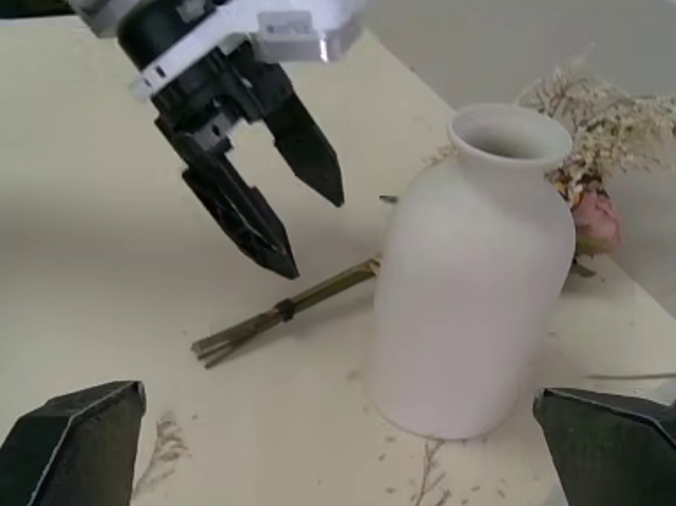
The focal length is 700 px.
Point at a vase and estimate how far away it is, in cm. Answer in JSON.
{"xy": [477, 256], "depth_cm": 26.5}
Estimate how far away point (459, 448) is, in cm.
33.4
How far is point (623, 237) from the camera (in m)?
0.464
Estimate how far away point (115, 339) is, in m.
0.371
